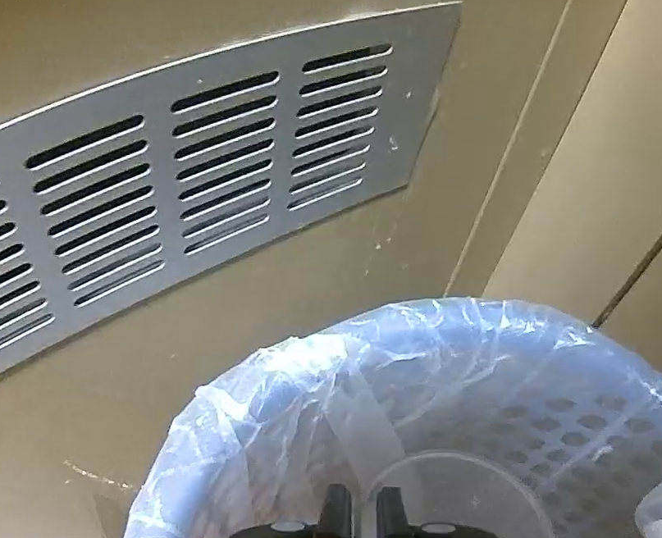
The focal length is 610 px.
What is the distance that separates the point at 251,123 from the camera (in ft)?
0.54

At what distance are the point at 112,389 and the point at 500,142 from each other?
18.8 cm

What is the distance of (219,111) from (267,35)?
2.3cm

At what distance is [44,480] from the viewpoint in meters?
0.22

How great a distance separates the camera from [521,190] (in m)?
0.30

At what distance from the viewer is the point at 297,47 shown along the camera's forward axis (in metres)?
0.15

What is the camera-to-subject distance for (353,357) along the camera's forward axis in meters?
0.21

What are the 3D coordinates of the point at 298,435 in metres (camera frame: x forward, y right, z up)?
(0.213, -0.012, -0.059)

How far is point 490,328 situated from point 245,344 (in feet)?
0.33

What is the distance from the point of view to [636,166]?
10.01 inches

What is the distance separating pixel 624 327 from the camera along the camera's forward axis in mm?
294

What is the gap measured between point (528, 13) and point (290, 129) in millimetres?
97

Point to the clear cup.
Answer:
(457, 504)

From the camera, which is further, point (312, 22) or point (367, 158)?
point (367, 158)

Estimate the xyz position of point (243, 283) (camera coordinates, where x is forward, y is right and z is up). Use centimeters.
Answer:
(22.0, -3.2, -0.5)

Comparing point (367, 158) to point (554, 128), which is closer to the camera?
point (367, 158)

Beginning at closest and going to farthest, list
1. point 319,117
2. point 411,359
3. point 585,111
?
point 319,117, point 411,359, point 585,111

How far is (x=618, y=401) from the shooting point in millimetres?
226
